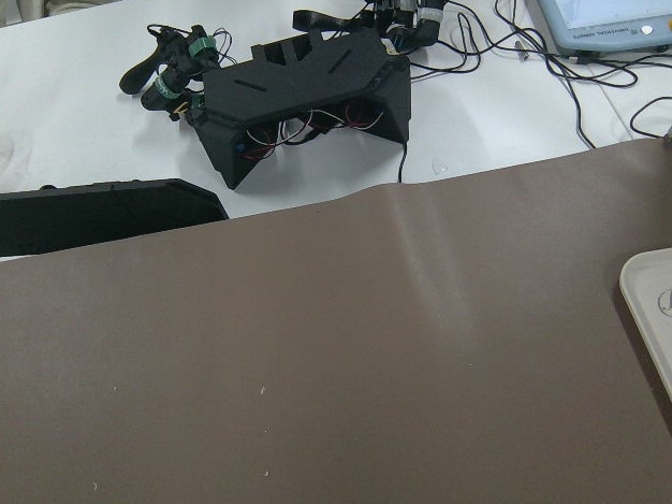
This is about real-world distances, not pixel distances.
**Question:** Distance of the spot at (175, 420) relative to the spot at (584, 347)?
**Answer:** 37.3 centimeters

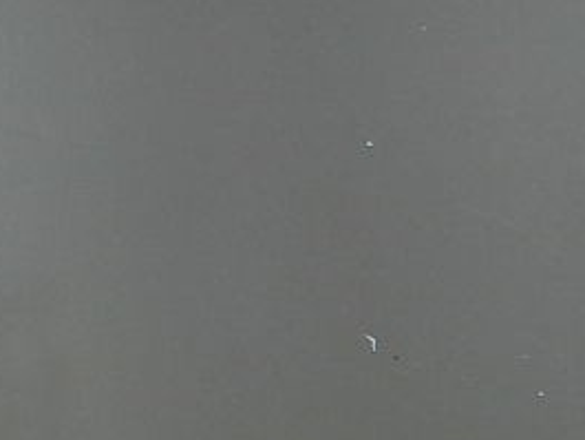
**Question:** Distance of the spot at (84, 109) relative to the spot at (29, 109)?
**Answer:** 2.5 centimeters

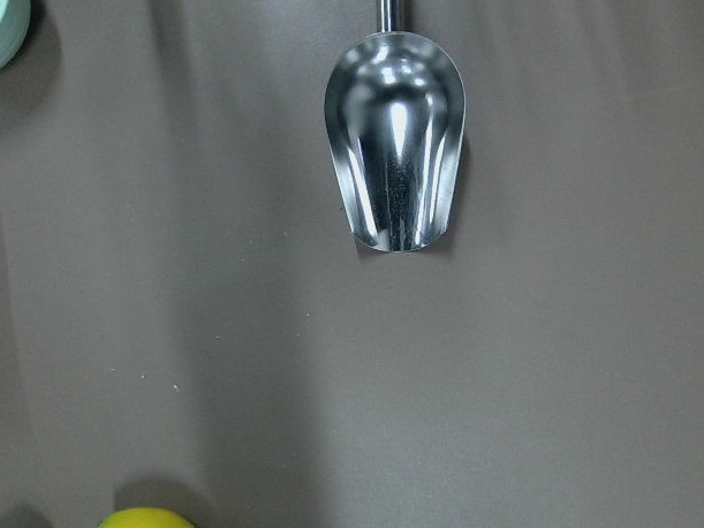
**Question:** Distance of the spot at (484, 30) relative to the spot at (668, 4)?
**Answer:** 13.5 centimeters

